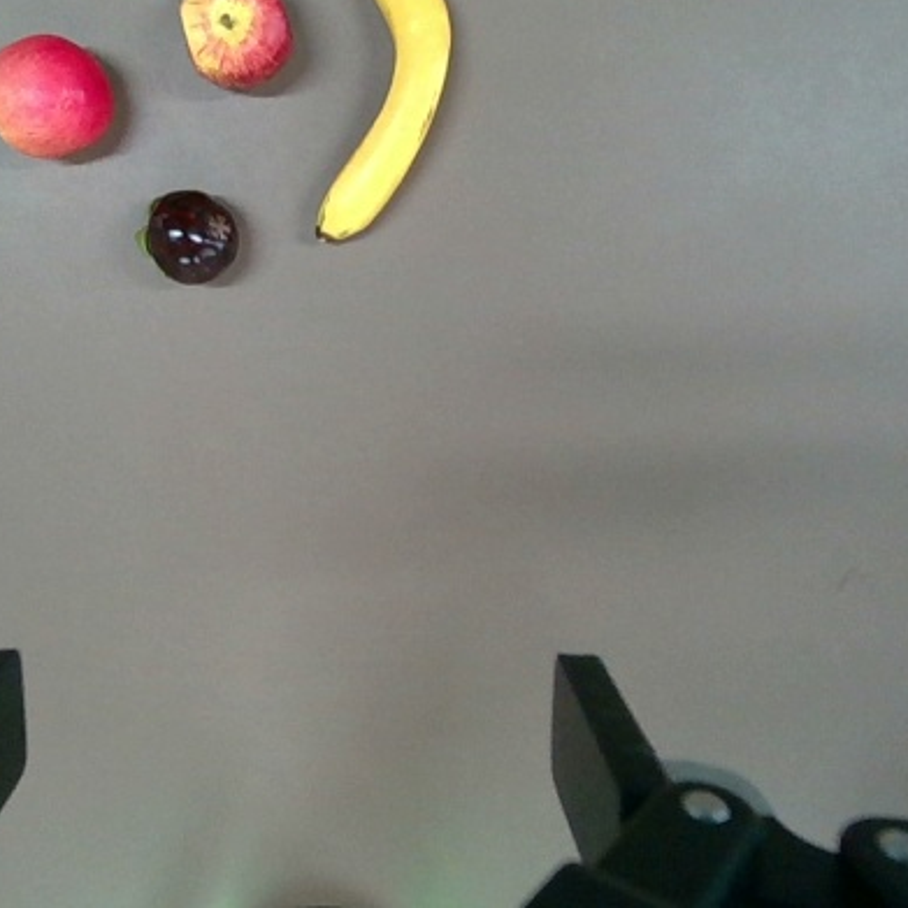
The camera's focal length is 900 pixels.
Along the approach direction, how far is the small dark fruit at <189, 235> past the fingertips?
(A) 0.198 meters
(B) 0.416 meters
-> (B) 0.416 meters
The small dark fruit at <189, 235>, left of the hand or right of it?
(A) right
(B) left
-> (B) left
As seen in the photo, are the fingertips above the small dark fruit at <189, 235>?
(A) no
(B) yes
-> (A) no
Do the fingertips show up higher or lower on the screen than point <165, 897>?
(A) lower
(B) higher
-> (B) higher
